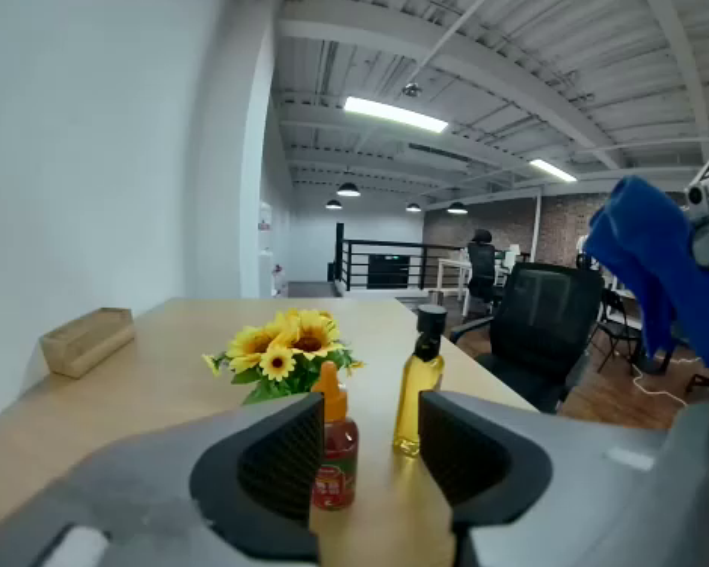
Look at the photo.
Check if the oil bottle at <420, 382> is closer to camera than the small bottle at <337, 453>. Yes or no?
no
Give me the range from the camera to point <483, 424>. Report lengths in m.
0.067 meters
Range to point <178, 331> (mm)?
569 millimeters
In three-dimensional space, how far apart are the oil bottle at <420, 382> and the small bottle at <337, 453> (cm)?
11.6 centimeters
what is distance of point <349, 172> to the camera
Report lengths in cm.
480.5 centimeters
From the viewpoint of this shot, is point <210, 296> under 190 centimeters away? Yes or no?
yes
